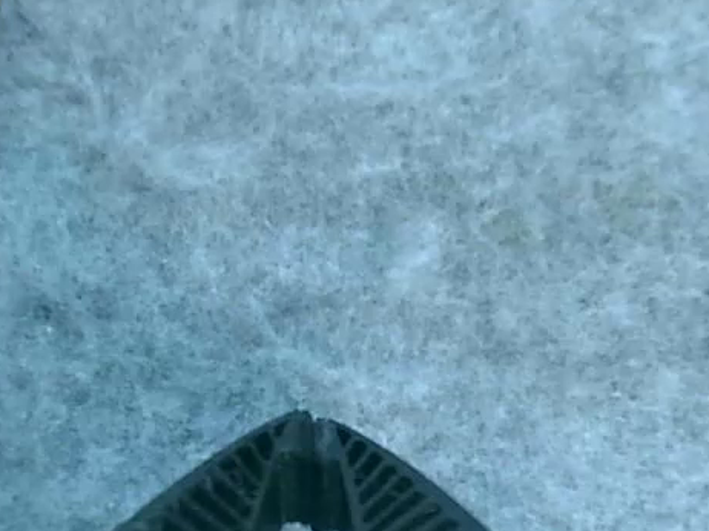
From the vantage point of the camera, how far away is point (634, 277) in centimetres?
13.2

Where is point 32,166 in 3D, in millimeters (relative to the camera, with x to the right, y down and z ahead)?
(-65, -20, 143)

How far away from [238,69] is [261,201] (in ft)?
0.091

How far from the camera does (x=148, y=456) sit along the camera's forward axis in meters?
0.131

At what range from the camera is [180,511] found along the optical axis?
9.8 centimetres

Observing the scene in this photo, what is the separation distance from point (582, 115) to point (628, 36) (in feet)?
0.062

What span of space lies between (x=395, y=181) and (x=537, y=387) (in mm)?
48

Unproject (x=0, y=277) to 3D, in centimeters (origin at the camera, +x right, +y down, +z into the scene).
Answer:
(-7.1, 0.2, 13.9)

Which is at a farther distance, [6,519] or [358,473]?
[6,519]

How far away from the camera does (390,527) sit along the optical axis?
9.4 centimetres

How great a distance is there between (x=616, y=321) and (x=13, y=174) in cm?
12.3

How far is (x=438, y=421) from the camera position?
130 millimetres

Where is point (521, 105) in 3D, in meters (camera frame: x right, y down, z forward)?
(0.033, -0.031, 0.138)

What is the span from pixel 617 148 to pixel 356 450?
7.7cm

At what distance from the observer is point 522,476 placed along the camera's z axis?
12.8 centimetres

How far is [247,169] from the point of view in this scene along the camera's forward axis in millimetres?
140

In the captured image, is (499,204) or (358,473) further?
(499,204)

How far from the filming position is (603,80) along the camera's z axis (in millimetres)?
138

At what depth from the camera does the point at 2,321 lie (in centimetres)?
13.7

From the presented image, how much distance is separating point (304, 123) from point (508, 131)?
0.040 meters
